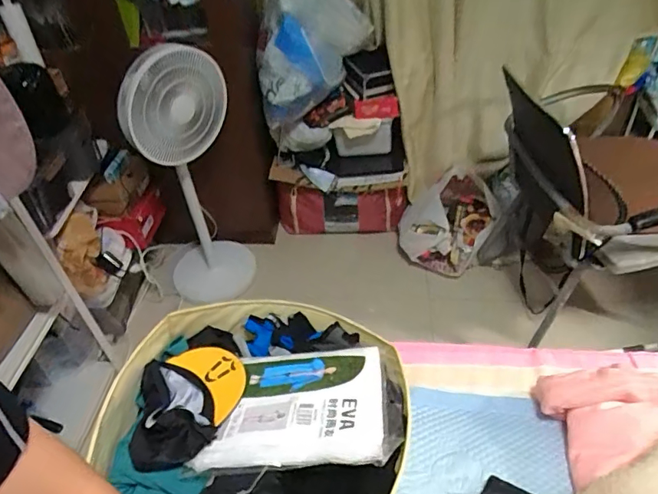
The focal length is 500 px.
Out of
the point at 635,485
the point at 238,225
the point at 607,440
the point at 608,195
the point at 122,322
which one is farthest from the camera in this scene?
the point at 238,225

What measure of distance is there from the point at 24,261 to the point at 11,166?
37.2 cm

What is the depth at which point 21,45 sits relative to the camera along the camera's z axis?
153.3cm

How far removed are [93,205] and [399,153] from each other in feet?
3.436

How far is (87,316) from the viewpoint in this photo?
4.962 ft

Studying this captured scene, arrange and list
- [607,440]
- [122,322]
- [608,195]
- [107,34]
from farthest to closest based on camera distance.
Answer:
1. [122,322]
2. [107,34]
3. [608,195]
4. [607,440]

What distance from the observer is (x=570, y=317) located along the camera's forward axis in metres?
1.761

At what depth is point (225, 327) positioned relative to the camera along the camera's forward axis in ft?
2.614

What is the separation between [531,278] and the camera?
1.656m

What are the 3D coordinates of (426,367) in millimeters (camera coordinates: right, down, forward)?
(177, 221, 920)

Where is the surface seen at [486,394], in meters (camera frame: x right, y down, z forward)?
(0.276, 0.259, 0.883)

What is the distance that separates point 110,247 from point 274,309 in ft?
3.674

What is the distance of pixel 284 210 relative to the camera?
6.547 feet

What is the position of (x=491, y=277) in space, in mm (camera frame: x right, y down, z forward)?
(593, 111, 1838)

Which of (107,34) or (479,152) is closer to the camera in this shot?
(107,34)

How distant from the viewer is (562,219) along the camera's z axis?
1182mm

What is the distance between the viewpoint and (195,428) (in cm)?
62.0

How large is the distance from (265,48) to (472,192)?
89.5 cm

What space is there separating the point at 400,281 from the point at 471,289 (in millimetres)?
303

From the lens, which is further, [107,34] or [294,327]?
[107,34]

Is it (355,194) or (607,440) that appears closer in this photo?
(607,440)

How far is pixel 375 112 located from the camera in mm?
1773

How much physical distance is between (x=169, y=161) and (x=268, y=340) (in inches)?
32.20
